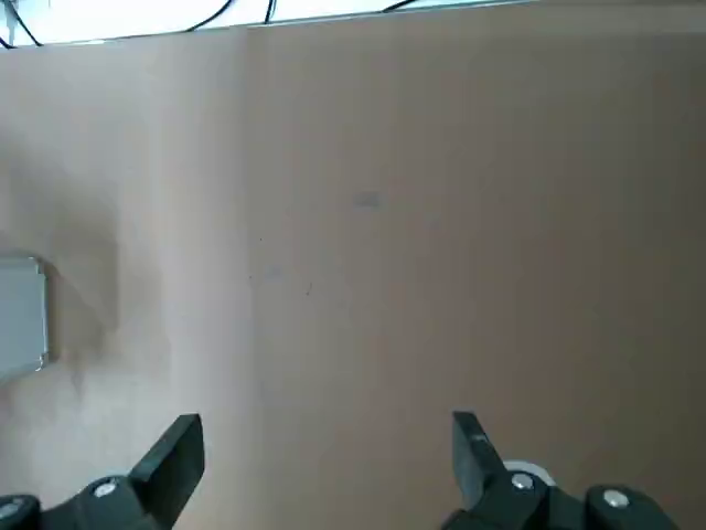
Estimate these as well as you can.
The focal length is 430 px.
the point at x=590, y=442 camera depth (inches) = 24
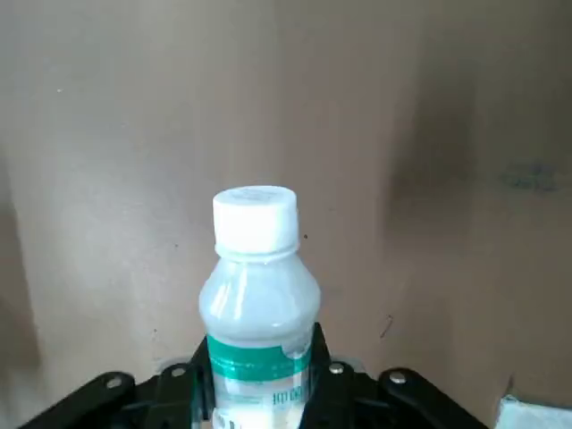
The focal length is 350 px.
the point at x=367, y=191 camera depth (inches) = 10
